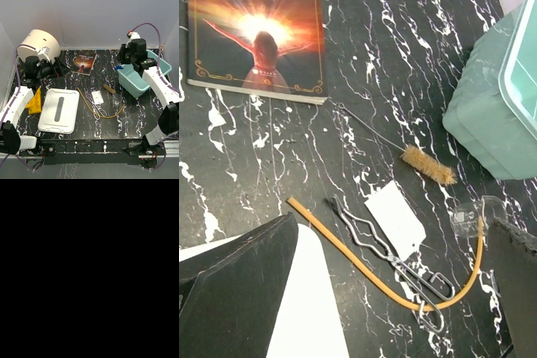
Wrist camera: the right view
> From this vantage point, how far off is the brown bristle brush @ column 428, row 165, in m?
0.464
> For this image, is the camera closer to the tan rubber tubing @ column 309, row 215 or not, when compared with the white packet @ column 394, row 219? True or false?
True
> How far does the point at column 437, row 222 lie from the point of view of this shot, in m?
0.474
> What's the distance to the dark-covered book @ column 259, row 44 from the camera position, in m?
0.378
> What distance separates the point at column 330, row 68 from the camera, in m?
0.435
> Please determine how far apart the tan rubber tubing @ column 309, row 215 and the dark-covered book @ column 259, row 44 are. Report lengths in m.
0.200
> what is distance between the brown bristle brush @ column 428, row 165 and the white packet @ column 394, row 219
Report lengths in m.
0.098
> From the camera, how far is the point at column 262, row 342, in m?
0.116
